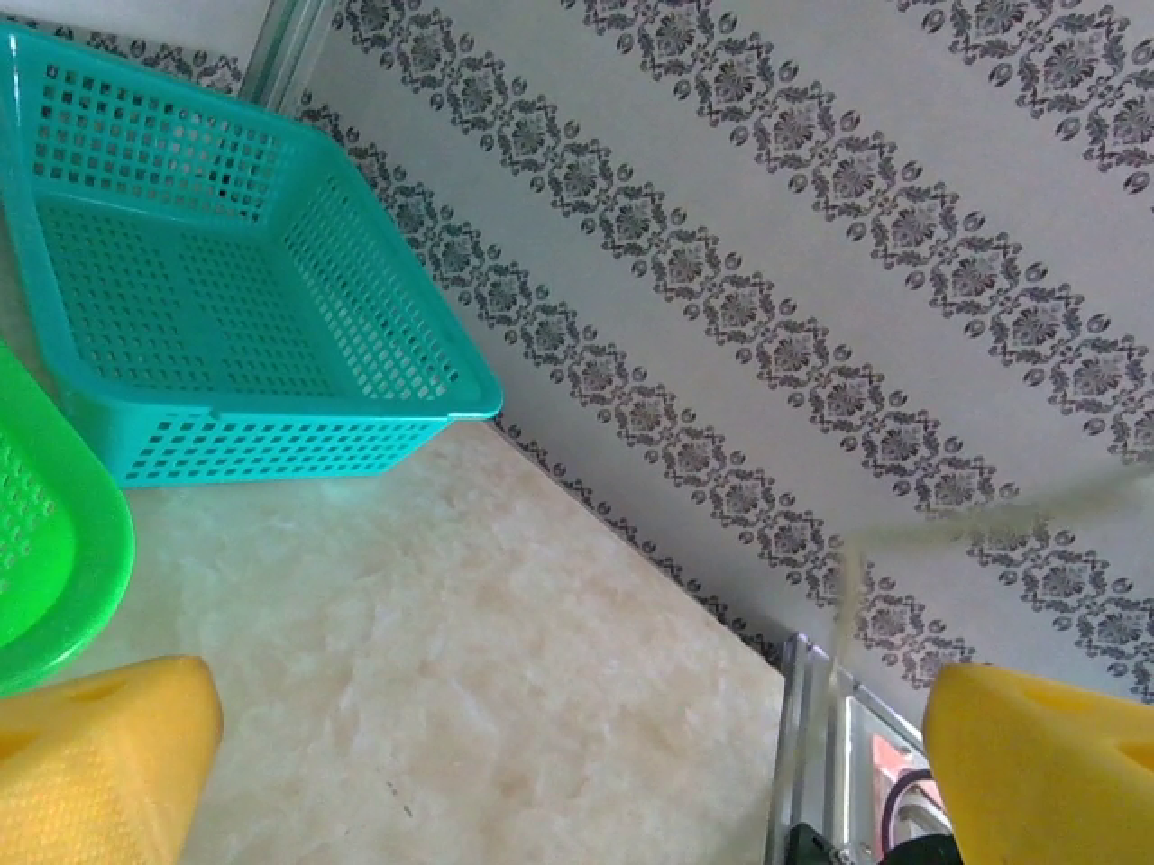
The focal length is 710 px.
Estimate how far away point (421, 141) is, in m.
0.655
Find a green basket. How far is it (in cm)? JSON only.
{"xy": [65, 523], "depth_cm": 26.8}
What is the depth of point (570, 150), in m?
0.610
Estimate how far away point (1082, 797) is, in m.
0.067
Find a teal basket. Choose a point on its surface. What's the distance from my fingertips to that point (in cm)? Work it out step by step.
Where the fingertips would meet: at (571, 697), depth ≈ 9.4 cm
Teal basket: at (242, 323), depth ≈ 54.1 cm
Forward = object depth - fingertip depth = 54.1 - 9.4 = 44.7 cm
Right of the fingertips ≈ -24.8 cm
Down from the fingertips ≈ -12.2 cm
Total distance = sqrt(forward^2 + right^2 + down^2) = sqrt(44.7^2 + (-24.8)^2 + (-12.2)^2) = 52.6 cm
